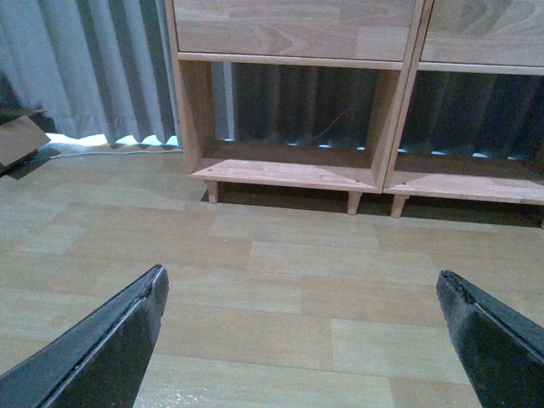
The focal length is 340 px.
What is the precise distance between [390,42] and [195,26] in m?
0.47

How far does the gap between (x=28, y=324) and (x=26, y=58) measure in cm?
97.4

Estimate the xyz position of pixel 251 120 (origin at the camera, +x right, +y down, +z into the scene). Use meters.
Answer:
(-0.075, -0.320, 1.228)

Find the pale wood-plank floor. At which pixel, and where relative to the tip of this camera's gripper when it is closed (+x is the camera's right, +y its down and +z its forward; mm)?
(280,246), offset (17, 90, 887)

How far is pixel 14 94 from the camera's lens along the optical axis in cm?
126.8

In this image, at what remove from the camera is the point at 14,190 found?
3.883 feet

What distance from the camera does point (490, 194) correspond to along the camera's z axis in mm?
1004

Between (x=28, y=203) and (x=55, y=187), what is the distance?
0.11 meters

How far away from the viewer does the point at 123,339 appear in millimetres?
76

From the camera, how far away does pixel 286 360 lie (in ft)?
2.23

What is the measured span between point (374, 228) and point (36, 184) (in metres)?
1.20

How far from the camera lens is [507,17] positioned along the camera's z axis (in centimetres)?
74.1

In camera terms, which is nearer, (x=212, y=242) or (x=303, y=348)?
(x=303, y=348)

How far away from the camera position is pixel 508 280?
0.89 metres

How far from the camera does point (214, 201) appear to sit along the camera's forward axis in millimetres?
1125

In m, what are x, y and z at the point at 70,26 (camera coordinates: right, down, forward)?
(-0.681, -0.614, 1.135)

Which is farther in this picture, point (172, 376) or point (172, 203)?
point (172, 203)

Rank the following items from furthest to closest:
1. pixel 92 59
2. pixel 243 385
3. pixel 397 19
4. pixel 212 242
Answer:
pixel 92 59 > pixel 212 242 > pixel 397 19 > pixel 243 385
